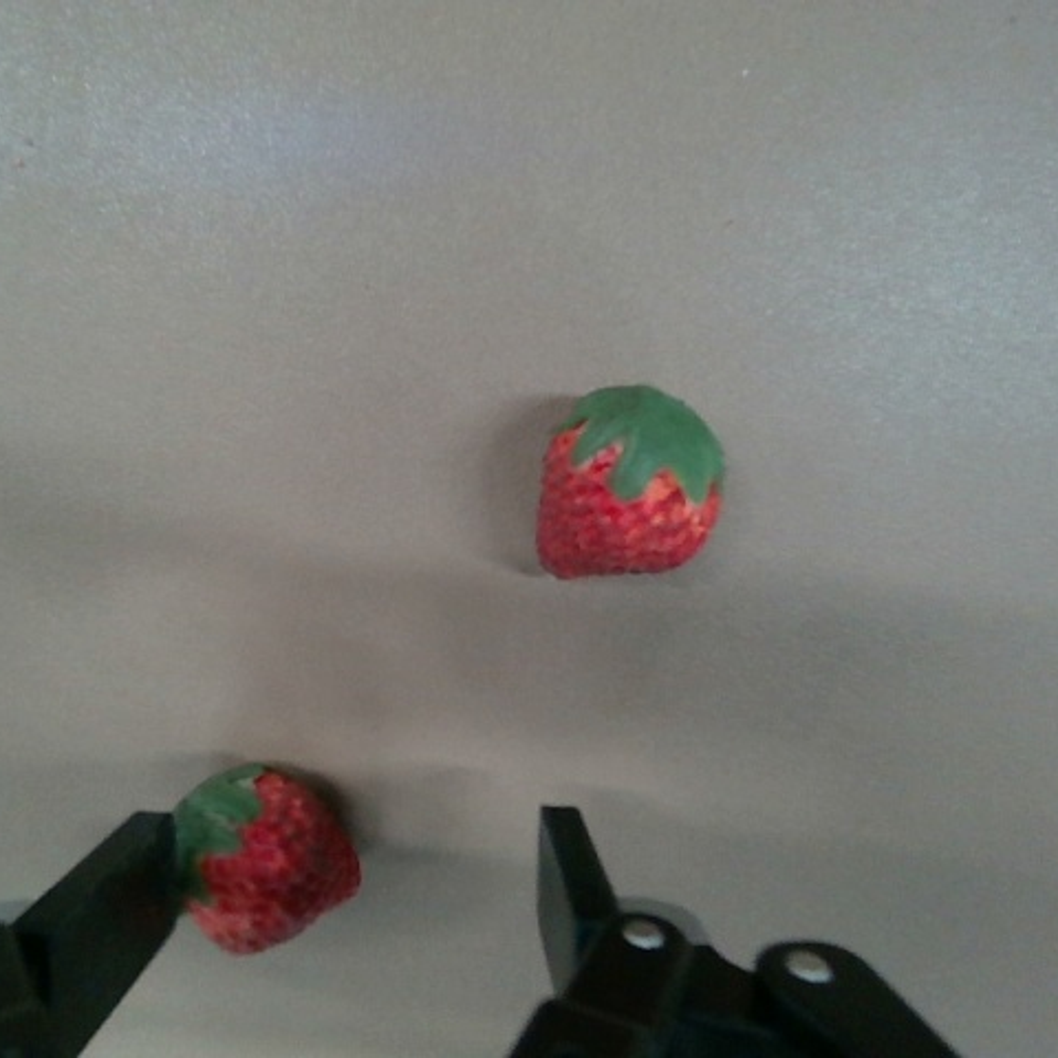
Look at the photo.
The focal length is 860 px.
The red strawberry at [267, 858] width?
I'd estimate 1.2 in.
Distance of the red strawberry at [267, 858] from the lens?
6.0 in, roughly.
